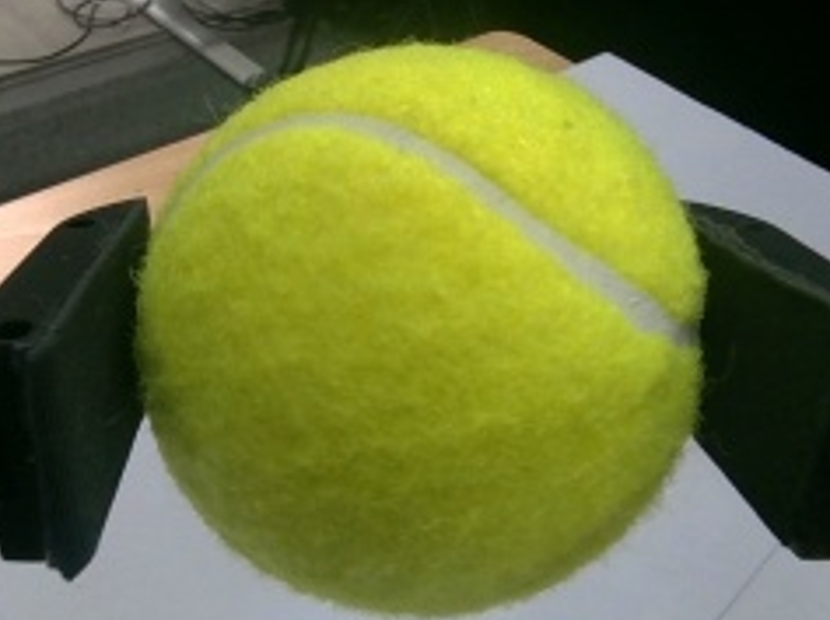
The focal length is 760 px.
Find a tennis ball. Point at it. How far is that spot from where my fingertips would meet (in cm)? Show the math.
Where the fingertips would meet: at (390, 285), depth: about 10.8 cm
Tennis ball: at (422, 274), depth: about 7.7 cm
Forward = object depth - fingertip depth = 7.7 - 10.8 = -3.1 cm
Right of the fingertips: about 0.2 cm
Down from the fingertips: about 0.0 cm
Straight-line distance = sqrt(forward^2 + right^2 + down^2) = sqrt((-3.1)^2 + 0.2^2 + 0.0^2) = 3.1 cm
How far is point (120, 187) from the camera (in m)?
0.465
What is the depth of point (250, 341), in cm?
8.3
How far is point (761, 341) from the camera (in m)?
0.089
